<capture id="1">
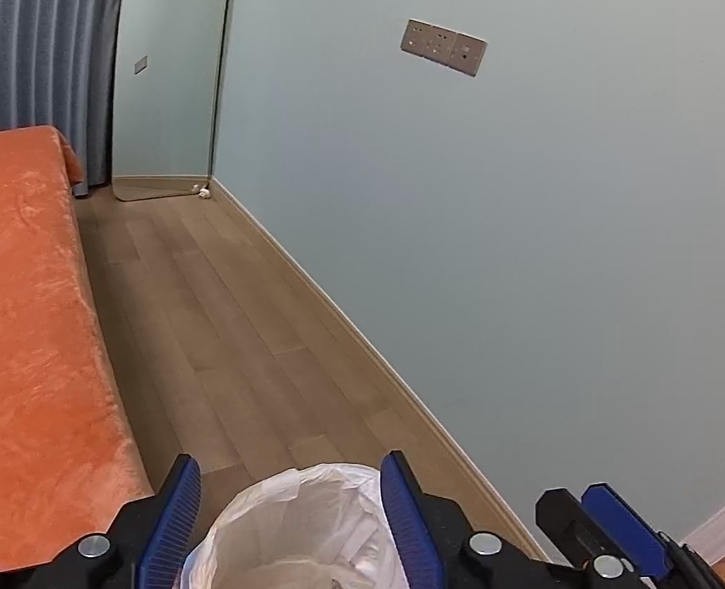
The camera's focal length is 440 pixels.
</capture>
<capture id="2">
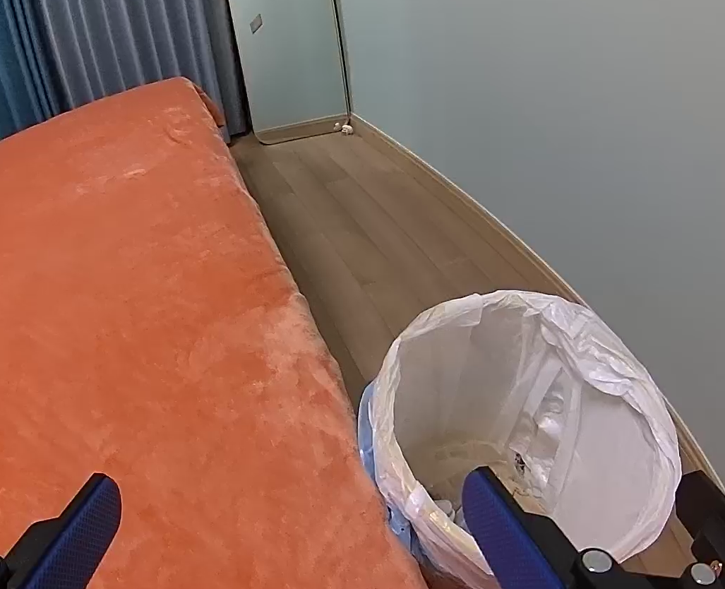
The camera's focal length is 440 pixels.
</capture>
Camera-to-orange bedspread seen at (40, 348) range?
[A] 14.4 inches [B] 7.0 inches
A
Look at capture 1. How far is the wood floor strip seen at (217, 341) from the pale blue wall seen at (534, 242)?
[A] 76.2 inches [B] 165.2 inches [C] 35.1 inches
C
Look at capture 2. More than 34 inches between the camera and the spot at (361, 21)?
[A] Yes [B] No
A
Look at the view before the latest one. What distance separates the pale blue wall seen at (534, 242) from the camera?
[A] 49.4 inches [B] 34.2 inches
B
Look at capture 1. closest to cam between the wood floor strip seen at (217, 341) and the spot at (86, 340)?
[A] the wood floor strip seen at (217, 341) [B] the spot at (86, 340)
B
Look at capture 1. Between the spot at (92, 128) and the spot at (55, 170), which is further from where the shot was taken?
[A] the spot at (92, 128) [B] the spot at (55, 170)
A
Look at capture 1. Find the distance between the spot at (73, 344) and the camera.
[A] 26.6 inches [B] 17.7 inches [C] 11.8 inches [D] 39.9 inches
B
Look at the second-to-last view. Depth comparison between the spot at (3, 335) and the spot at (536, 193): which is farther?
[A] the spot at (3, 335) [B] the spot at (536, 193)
B
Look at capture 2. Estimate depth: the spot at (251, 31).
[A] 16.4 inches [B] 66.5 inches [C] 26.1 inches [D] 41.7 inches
B
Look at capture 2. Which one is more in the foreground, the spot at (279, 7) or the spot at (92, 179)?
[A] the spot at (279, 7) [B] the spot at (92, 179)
B
